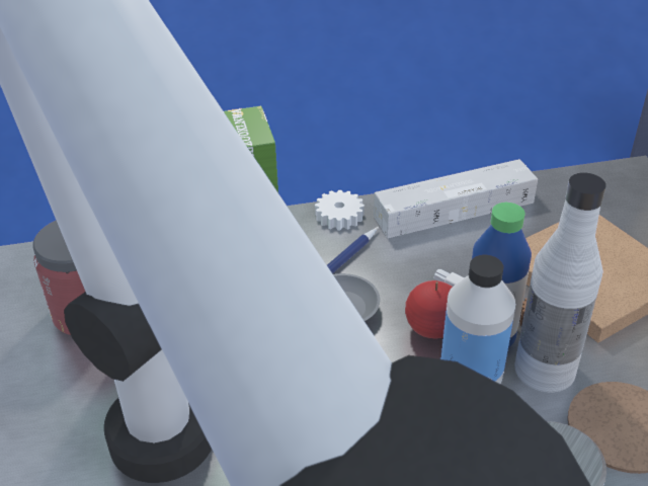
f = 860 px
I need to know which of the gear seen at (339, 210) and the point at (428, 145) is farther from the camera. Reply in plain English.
When the gear seen at (339, 210) and the point at (428, 145) are compared by camera distance, the farther is the point at (428, 145).
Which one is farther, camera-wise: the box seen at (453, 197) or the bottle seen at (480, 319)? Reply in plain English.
Out of the box seen at (453, 197) and the bottle seen at (480, 319), the one further from the camera is the box.
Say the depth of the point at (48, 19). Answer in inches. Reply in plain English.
The point at (48, 19) is at a depth of 12 inches.
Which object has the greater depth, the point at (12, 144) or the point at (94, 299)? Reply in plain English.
Of the point at (12, 144) and the point at (94, 299), the more remote from the camera is the point at (12, 144).
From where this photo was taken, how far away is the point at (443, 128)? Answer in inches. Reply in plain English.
The depth of the point at (443, 128) is 111 inches.
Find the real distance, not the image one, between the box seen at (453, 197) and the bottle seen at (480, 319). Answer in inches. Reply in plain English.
Between the box seen at (453, 197) and the bottle seen at (480, 319), the distance is 11 inches.
